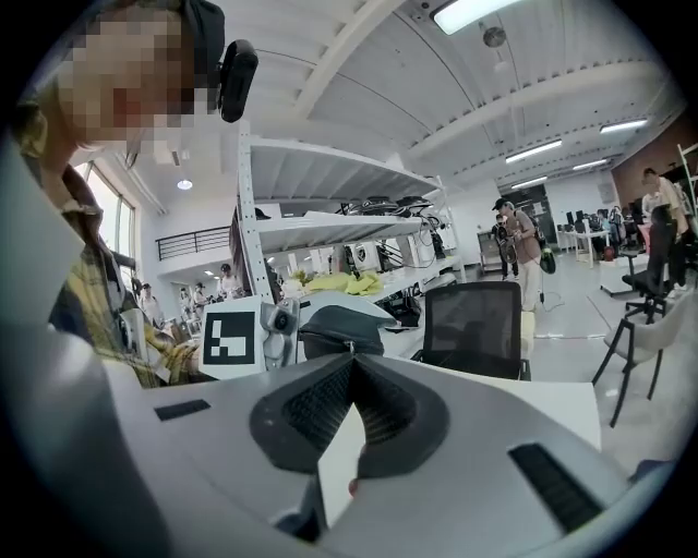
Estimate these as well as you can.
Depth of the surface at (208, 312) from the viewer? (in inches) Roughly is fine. ~5 in
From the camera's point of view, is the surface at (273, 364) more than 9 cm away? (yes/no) yes
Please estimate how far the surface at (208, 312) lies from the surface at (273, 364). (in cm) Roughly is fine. ~8 cm
